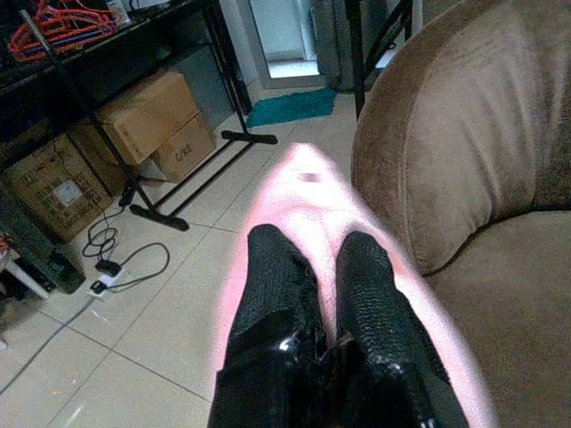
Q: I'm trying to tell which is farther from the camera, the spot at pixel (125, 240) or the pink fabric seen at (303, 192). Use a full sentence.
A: Of the spot at pixel (125, 240) and the pink fabric seen at (303, 192), the more remote from the camera is the spot at pixel (125, 240).
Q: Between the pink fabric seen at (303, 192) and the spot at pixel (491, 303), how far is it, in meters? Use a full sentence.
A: The estimated distance from the pink fabric seen at (303, 192) to the spot at pixel (491, 303) is 0.492 meters.
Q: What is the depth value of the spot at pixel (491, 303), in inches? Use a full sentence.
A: The spot at pixel (491, 303) has a depth from the camera of 19.8 inches.
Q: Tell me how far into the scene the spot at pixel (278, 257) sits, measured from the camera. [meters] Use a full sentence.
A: From the viewpoint of this photo, the spot at pixel (278, 257) is 0.074 meters away.
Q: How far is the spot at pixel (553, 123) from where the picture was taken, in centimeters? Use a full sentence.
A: Along the camera's viewing axis, the spot at pixel (553, 123) is 54.4 centimeters out.
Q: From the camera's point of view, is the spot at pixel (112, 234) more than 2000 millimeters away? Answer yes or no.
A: no
